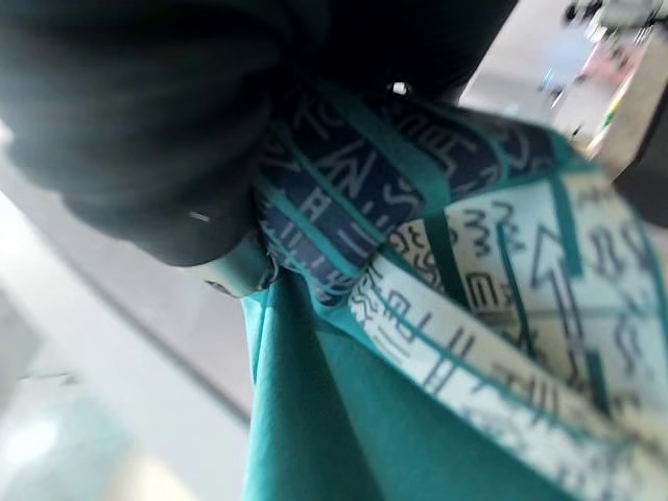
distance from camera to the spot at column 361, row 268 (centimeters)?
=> 7.5 cm
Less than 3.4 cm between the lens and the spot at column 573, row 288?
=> no
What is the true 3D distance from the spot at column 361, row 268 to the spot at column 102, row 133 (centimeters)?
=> 5.5 cm
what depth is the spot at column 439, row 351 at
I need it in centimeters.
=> 7.0 cm
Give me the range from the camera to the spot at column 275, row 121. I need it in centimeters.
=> 6.9 cm
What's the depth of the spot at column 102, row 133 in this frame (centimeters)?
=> 5.0 cm
